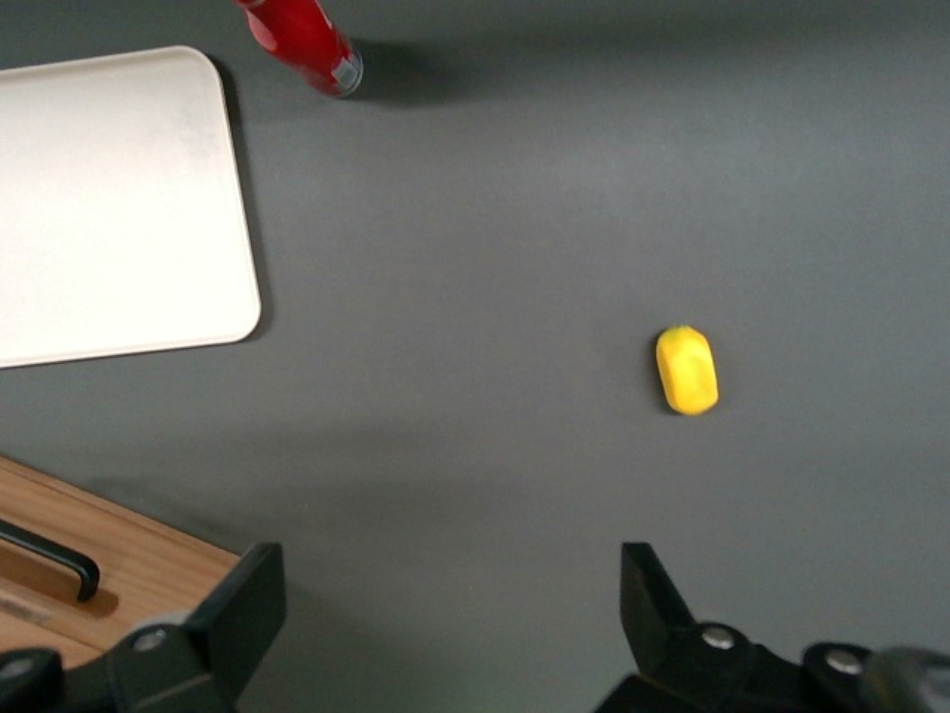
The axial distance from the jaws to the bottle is 260mm.
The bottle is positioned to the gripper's left.
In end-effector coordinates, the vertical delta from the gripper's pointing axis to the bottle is 243mm up.
